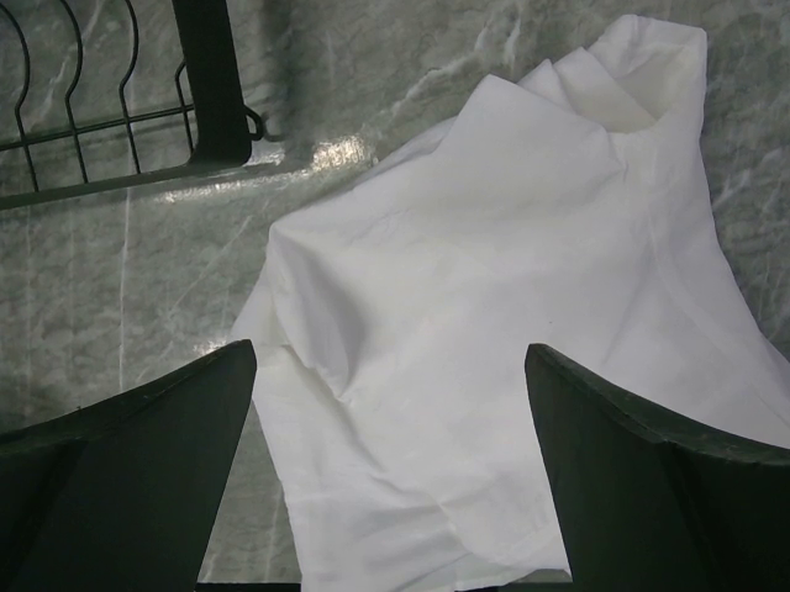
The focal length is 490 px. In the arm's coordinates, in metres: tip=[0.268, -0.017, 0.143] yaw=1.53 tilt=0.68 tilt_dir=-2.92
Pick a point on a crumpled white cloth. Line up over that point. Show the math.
Crumpled white cloth: at (494, 284)
Going straight down, the gripper lands at: (443, 279)
Gap right in the image: about 0.027 m
Gap up in the image: about -0.002 m
Image right, in the arm's axes = (cos(yaw), sin(yaw)) = (cos(1.53), sin(1.53)) = (0.041, 0.999)
Image up, in the arm's axes = (-sin(yaw), cos(yaw)) = (-0.999, 0.041)
Move = gap right * image right + gap up * image up = 0.027 * (0.041, 0.999) + (-0.002) * (-0.999, 0.041) = (0.003, 0.027) m
Target = tip + move = (0.268, -0.017) + (0.003, 0.027) = (0.271, 0.010) m
Length of the move = sqrt(0.003^2 + 0.027^2) = 0.027 m
Lined up already (within 0.02 m)? 0.027 >= 0.02, so no
